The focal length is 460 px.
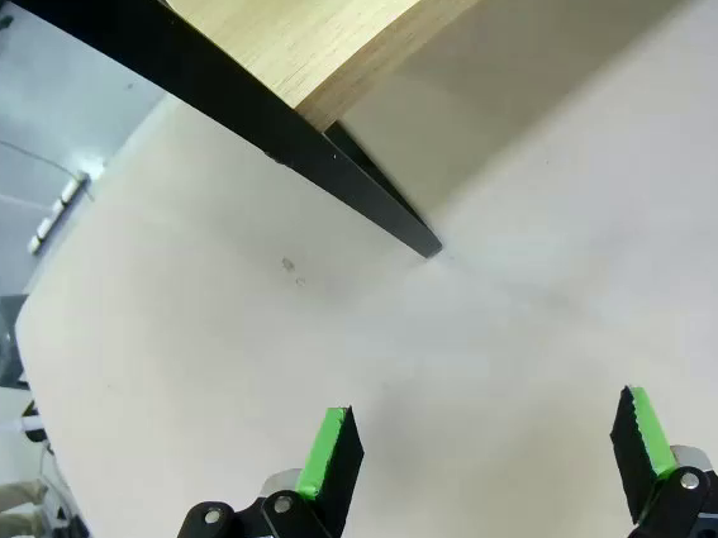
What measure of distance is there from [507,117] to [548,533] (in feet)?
0.745

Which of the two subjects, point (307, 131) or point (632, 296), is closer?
point (307, 131)

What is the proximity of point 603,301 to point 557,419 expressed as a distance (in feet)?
0.209

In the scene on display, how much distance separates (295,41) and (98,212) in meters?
0.322

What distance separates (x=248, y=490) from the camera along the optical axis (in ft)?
0.852

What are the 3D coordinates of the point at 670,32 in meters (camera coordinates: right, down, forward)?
(0.188, -0.146, 0.206)

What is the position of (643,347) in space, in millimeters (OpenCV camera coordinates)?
(143, 38, 197)

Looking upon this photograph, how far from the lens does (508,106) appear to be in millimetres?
237

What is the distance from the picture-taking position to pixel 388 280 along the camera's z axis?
0.814ft

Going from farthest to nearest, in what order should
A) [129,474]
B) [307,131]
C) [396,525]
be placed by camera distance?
1. [129,474]
2. [396,525]
3. [307,131]

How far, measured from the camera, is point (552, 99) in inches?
9.01

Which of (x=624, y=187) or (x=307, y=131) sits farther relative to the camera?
(x=624, y=187)

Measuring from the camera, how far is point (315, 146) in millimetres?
106

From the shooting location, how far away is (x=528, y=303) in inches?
8.69

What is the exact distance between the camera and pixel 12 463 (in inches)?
46.10

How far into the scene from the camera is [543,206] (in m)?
0.224

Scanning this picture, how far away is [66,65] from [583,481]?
1974 millimetres

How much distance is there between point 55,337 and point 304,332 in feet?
0.841

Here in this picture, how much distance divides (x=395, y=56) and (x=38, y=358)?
1.381 feet

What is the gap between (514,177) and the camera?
0.759 ft

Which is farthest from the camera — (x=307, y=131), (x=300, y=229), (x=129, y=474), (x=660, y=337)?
(x=129, y=474)

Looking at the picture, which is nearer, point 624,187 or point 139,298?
point 624,187

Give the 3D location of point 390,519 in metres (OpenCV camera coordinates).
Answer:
(0.017, 0.139, 0.228)
